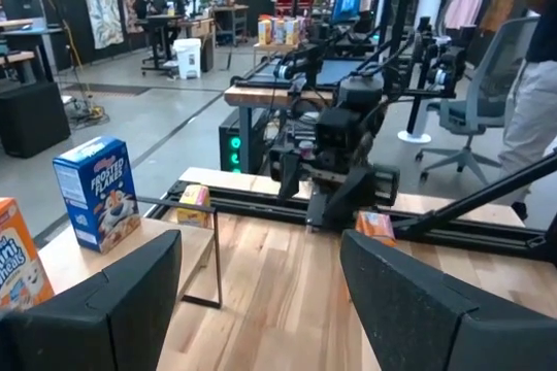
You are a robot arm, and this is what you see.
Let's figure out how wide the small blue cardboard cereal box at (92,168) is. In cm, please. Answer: around 7.8cm
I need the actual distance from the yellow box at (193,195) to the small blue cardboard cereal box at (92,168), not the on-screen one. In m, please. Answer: around 0.222m
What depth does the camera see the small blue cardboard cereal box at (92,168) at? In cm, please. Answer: around 35.8cm
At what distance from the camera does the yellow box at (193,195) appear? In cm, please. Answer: around 56.1cm
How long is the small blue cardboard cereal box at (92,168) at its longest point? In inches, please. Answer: around 5.1in
